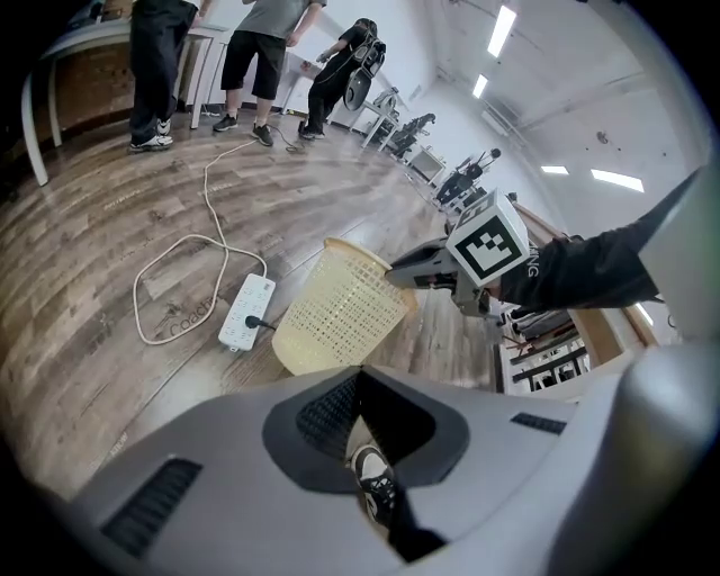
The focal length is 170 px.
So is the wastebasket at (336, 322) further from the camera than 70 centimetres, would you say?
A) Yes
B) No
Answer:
B
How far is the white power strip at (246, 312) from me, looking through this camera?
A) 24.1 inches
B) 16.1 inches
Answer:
B
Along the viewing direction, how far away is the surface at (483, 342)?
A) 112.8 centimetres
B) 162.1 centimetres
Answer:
A
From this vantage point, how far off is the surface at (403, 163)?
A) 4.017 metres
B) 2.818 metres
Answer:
A
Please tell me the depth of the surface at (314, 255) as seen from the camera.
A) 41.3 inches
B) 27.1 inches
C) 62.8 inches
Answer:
B
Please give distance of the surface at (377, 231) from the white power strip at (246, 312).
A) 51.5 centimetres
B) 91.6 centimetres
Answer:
B
